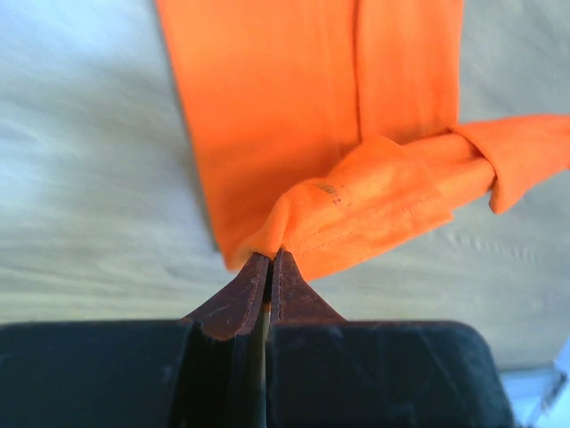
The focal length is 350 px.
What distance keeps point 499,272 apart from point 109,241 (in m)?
0.441

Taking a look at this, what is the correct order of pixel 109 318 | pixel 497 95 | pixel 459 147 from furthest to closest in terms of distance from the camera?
1. pixel 497 95
2. pixel 109 318
3. pixel 459 147

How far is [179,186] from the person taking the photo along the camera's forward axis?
228mm

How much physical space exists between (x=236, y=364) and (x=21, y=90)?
19.9 centimetres

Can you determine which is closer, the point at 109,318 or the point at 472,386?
the point at 472,386

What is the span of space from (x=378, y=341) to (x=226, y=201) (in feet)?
0.699

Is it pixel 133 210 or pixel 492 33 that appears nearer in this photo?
pixel 133 210

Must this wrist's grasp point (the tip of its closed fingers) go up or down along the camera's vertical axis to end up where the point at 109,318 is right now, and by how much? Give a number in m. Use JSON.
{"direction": "down", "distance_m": 0.053}

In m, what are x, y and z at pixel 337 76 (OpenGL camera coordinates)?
(0.034, 0.099, -0.242)

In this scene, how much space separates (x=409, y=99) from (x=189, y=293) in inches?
8.91

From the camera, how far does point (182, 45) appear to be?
0.639 feet

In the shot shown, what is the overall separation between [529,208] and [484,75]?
0.193m

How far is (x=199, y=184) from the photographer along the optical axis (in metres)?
0.234

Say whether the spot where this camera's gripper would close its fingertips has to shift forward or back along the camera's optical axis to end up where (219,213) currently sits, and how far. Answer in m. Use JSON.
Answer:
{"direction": "forward", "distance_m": 0.090}

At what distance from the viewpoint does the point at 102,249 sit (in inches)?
8.72

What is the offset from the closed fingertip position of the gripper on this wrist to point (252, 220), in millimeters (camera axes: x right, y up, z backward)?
(-19, 15, -99)

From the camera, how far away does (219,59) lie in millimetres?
206

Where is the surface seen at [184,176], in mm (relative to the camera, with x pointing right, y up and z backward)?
(-67, 28, -227)

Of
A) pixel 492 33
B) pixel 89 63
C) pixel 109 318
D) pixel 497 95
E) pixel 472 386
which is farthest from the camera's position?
pixel 497 95

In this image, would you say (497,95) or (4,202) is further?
(497,95)

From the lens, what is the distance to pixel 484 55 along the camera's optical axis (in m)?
0.299

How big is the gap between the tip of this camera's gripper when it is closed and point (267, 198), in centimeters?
10.4

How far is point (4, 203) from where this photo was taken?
0.190m

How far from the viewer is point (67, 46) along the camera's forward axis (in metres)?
0.178

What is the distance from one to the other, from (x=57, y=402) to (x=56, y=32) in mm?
205

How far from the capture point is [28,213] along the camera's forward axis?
197 mm

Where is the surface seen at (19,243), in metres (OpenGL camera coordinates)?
(-0.156, -0.014, -0.200)
